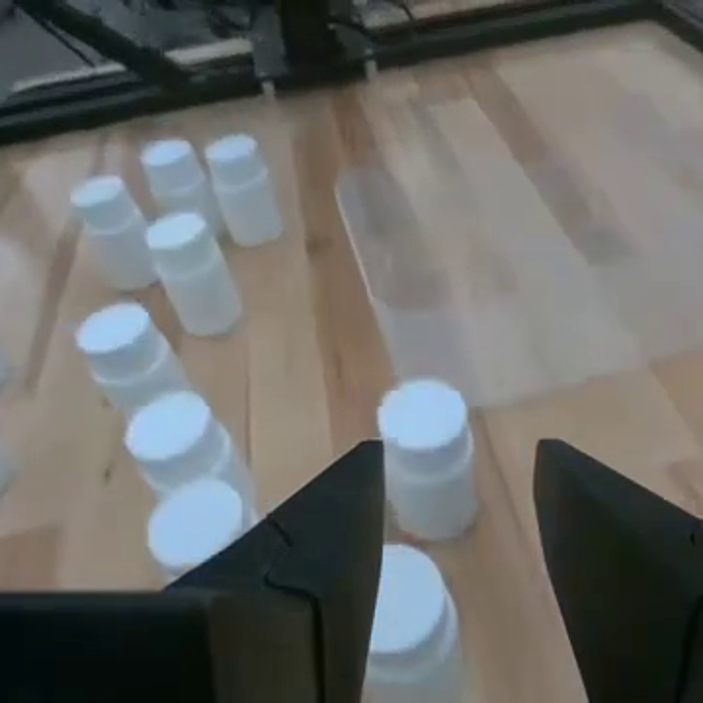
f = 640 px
With respect to the fingers, the bottle @ (x=192, y=266) is located on the left.
Ignoring sideways offset, the bottle @ (x=192, y=266) is ahead of the fingertips along the gripper's axis by 26.3 cm.
